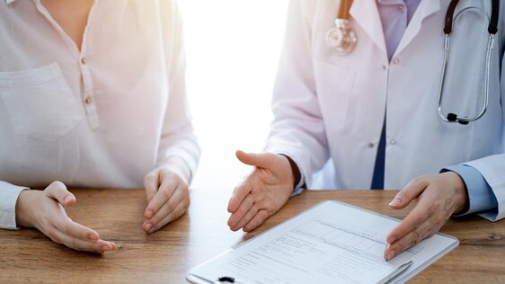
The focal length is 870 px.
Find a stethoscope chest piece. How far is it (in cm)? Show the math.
Location: (341, 37)
Edges: (337, 18), (346, 54)
Size in pixels = sqrt((346 - 337)**2 + (54 - 18)**2) = 37 px
Physical size ~ 5.9 cm
Distance = focal length * physical size / size in pixels = 870 * 5.9 / 37 = 138.7 cm
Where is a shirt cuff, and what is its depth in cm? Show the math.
Location: (474, 189)
Edges: (458, 164), (488, 209)
Size in pixels = sqrt((488 - 458)**2 + (209 - 164)**2) = 54 px
Physical size ~ 7.4 cm
Distance = focal length * physical size / size in pixels = 870 * 7.4 / 54 = 119.2 cm
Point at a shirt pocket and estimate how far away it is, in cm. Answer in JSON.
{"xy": [39, 102], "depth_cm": 132.6}
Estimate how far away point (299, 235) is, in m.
1.168
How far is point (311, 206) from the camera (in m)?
1.270
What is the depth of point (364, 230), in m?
1.173
